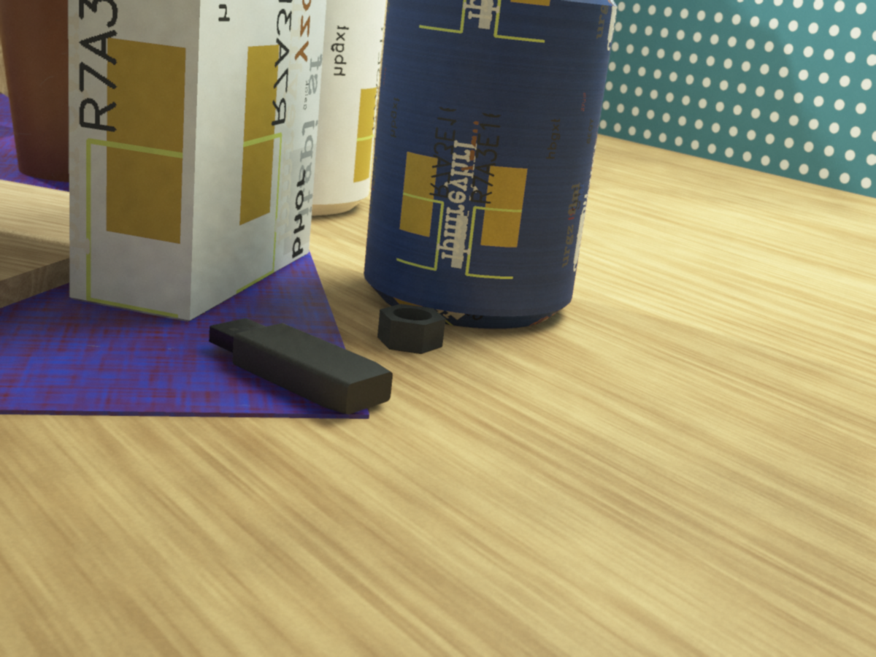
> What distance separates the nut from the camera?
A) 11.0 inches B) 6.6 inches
A)
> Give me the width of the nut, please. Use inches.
0.7 inches
